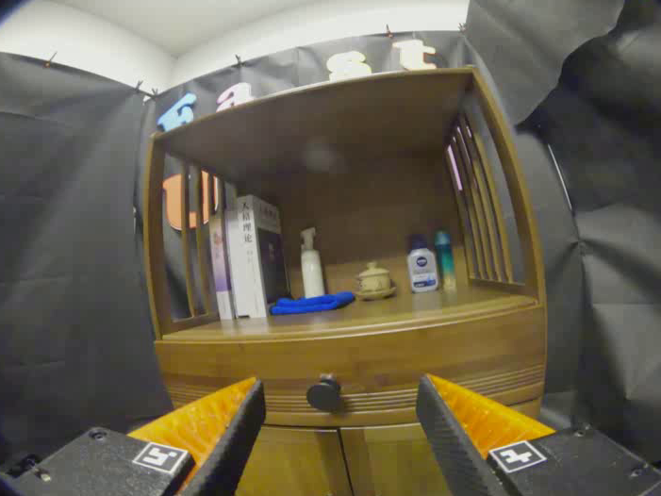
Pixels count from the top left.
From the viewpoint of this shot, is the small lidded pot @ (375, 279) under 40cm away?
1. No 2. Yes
1. No
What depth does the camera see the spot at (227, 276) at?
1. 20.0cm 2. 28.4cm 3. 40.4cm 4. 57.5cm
4. 57.5cm
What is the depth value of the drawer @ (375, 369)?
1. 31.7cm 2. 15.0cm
1. 31.7cm
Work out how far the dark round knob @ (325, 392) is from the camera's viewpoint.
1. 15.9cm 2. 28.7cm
2. 28.7cm
